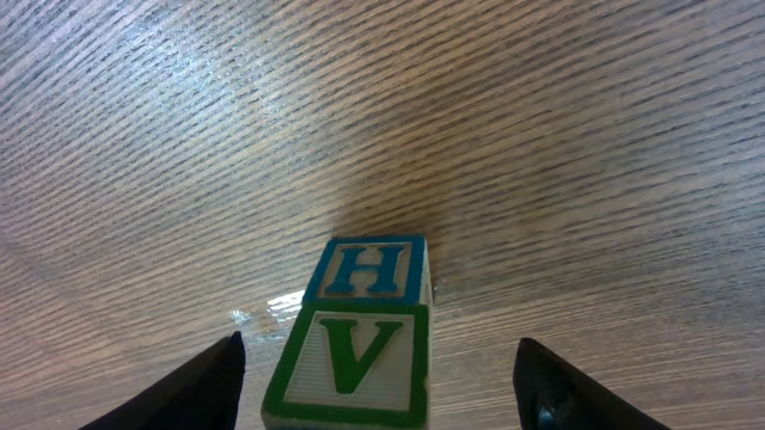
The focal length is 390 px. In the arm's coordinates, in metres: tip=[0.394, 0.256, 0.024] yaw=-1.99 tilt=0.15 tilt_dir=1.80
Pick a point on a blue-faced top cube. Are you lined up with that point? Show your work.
Blue-faced top cube: at (373, 270)
Where the gripper would land: (391, 270)
Error right in the picture ≈ -0.002 m
Error up in the picture ≈ 0.015 m
Picture right, in the arm's axes = (cos(yaw), sin(yaw)) = (cos(-1.99), sin(-1.99)) = (-0.407, -0.913)
Picture up, in the arm's axes = (-sin(yaw), cos(yaw)) = (0.913, -0.407)
Move = error right * picture right + error up * picture up = -0.002 * (-0.407, -0.913) + 0.015 * (0.913, -0.407) = (0.015, -0.004) m
Target = tip + move = (0.394, 0.256) + (0.015, -0.004) = (0.409, 0.252) m
Length of the move = sqrt(0.015^2 + (-0.004)^2) = 0.016 m
Lined up (within 0.02 m)? 0.016 < 0.02, so yes
